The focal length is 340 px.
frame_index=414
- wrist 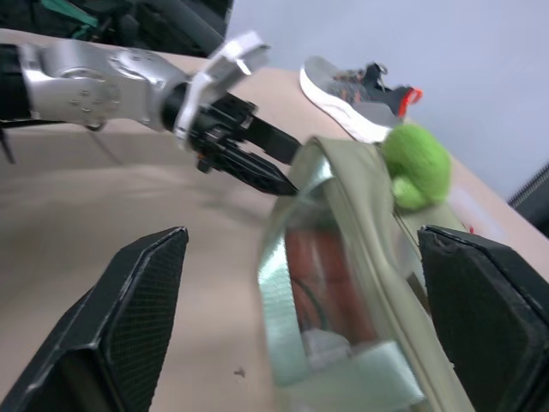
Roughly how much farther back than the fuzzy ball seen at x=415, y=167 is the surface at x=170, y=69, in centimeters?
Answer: 6.3 cm
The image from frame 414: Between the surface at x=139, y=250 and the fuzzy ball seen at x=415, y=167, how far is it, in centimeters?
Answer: 21.3 cm
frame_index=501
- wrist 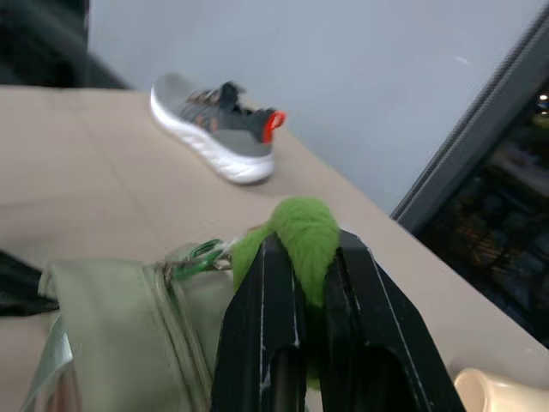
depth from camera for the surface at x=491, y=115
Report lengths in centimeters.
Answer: 63.9 cm
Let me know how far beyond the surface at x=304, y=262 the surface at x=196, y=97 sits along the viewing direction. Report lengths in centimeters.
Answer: 45.1 cm
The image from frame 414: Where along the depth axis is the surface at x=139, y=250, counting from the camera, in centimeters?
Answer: 7.7 cm
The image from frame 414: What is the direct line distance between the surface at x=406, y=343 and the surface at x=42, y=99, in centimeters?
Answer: 29.9 cm
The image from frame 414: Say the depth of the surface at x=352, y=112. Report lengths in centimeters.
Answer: 59.2 cm
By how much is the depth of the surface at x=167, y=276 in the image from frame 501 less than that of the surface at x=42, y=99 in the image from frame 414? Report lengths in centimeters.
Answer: 12.8 cm
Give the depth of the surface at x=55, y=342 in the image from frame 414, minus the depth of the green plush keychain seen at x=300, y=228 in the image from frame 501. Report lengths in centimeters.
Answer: -2.0 cm
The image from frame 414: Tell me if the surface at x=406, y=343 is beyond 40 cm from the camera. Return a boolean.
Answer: false
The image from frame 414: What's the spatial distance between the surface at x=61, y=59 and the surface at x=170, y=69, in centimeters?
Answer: 8.6 cm
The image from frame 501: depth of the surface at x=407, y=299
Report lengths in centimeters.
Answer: 6.4 cm
